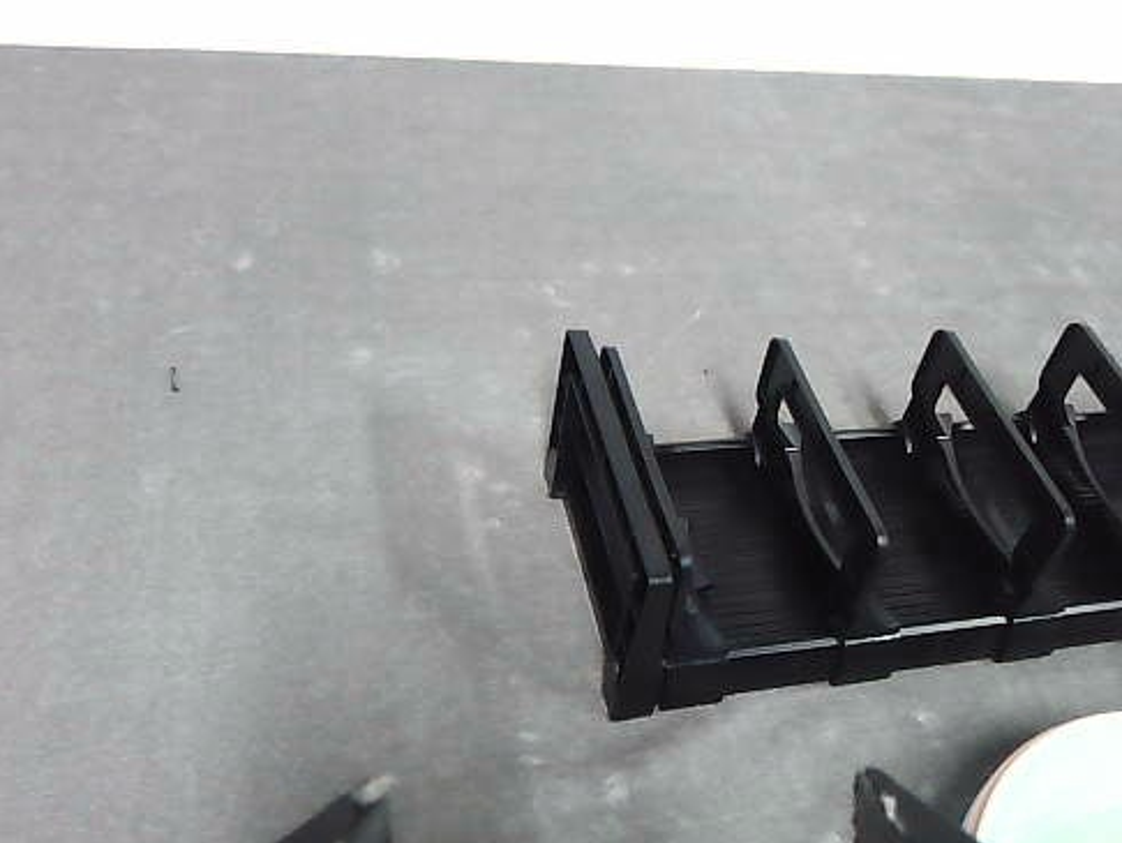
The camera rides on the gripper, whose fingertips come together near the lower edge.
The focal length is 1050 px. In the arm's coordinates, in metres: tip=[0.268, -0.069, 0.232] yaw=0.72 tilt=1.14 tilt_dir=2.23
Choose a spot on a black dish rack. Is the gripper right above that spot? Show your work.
Black dish rack: pixel (795, 553)
Spot straight below the gripper: below the picture
Gap right in the picture ≈ 0.090 m
Gap up in the picture ≈ 0.228 m
Picture right, in the arm's axes = (cos(yaw), sin(yaw)) = (cos(0.72), sin(0.72)) = (0.752, 0.659)
Picture up, in the arm's axes = (-sin(yaw), cos(yaw)) = (-0.659, 0.752)
Move = gap right · picture right + gap up · picture up = 0.090 · (0.752, 0.659) + 0.228 · (-0.659, 0.752) = (-0.083, 0.231) m
Goal = tip + move = (0.268, -0.069) + (-0.083, 0.231) = (0.185, 0.162) m
Distance to move = √((-0.083)² + 0.231²) = 0.245 m
Lined up (within 0.02 m)? 0.245 ≥ 0.02, so no
